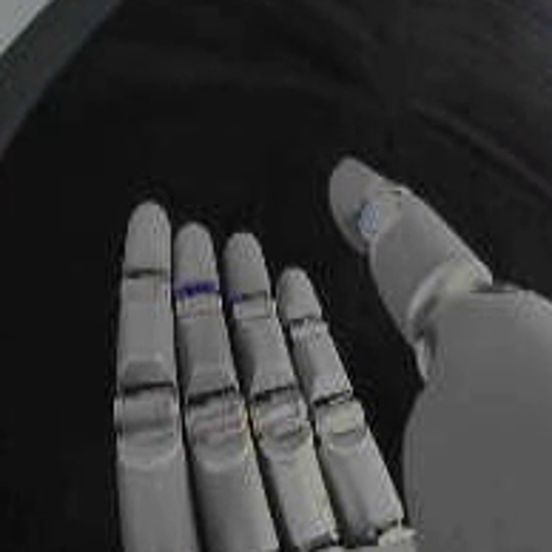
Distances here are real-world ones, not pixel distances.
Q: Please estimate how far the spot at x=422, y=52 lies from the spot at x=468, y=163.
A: That's roughly 14.0 inches.
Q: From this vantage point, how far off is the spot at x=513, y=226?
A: The camera is 35.0 inches from the spot at x=513, y=226.
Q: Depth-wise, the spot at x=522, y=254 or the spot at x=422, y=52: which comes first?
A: The spot at x=522, y=254.
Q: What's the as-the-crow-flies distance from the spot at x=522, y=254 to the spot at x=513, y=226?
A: It's about 2.9 inches.
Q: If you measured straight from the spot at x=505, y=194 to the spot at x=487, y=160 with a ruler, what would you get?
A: Looks like 3.9 inches.
